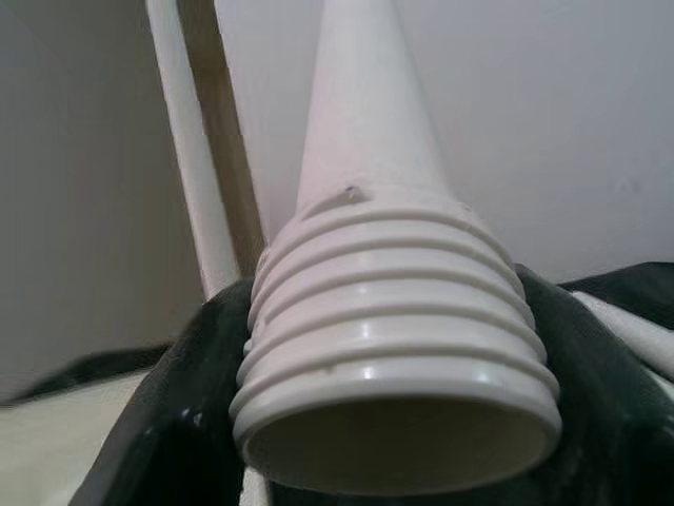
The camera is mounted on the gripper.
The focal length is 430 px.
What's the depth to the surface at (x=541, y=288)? It's 7.5 centimeters away.
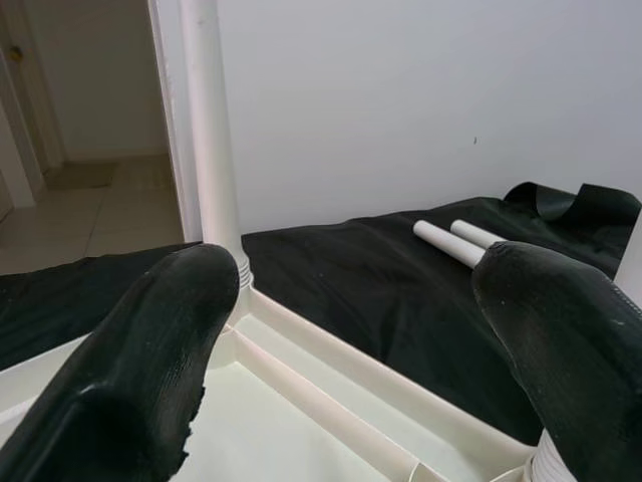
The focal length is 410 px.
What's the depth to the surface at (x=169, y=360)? It's 6.4 centimeters away.
